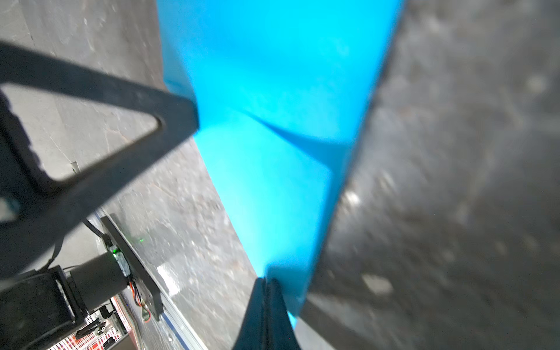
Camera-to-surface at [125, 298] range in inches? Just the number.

20.7

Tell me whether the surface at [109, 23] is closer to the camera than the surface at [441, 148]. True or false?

False

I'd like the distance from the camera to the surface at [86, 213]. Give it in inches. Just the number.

2.7

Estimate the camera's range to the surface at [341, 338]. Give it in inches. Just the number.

3.1

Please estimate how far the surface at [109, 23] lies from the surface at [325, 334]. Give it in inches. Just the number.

7.9

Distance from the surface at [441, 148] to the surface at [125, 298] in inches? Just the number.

28.0

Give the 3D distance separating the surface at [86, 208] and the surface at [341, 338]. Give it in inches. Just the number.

4.1

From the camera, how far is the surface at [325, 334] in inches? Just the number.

3.3

